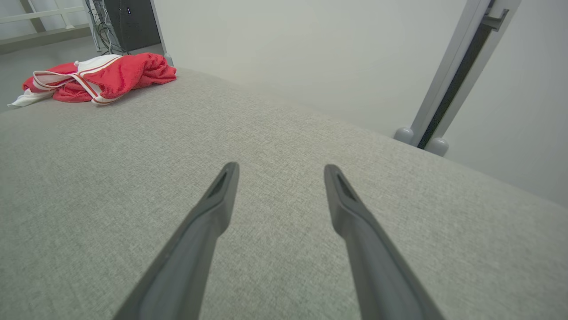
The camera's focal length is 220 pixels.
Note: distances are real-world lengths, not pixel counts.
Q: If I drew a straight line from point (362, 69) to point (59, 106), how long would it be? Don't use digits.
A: Fifty-seven centimetres.
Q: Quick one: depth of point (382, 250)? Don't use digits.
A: Six centimetres.
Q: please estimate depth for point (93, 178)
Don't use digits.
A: Nineteen centimetres.
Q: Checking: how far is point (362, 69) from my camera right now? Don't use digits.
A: Fifty-one centimetres.
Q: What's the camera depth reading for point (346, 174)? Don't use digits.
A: Twenty-one centimetres.
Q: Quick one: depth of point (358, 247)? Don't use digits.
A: Seven centimetres.
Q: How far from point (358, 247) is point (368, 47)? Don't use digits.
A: Fifty-two centimetres.
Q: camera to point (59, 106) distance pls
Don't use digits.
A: Thirty-one centimetres.
